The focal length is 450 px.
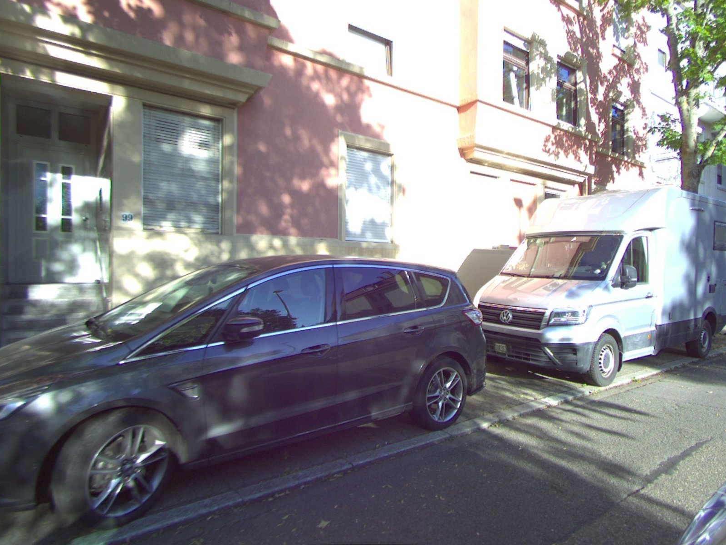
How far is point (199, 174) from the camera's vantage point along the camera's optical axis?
273 inches

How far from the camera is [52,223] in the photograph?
745 cm

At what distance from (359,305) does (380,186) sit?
5.50m

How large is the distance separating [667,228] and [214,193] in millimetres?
7132

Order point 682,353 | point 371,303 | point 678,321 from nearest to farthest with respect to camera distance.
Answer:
point 371,303 → point 678,321 → point 682,353

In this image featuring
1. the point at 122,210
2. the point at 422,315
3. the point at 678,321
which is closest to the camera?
the point at 422,315

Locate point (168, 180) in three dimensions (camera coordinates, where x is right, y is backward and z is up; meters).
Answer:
(-2.87, -6.66, 1.31)

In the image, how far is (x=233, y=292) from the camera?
3.26 m

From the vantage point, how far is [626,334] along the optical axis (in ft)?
20.7

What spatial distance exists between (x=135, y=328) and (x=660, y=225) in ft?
23.8

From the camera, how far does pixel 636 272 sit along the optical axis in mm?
6210

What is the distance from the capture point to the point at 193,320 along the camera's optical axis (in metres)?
3.00

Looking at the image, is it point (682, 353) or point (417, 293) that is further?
point (682, 353)

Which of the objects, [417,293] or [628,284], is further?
[628,284]

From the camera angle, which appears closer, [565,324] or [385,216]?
[565,324]

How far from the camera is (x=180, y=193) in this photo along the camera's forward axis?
267 inches

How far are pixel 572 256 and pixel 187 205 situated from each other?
6519 mm

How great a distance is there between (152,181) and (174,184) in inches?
12.2

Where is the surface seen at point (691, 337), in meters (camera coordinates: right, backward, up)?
(5.61, -7.63, -1.06)

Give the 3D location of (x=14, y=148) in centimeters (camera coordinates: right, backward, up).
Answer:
(-548, -712, 188)

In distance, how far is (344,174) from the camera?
8302 millimetres

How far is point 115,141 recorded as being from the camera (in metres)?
6.18

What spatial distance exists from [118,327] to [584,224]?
6.46 m
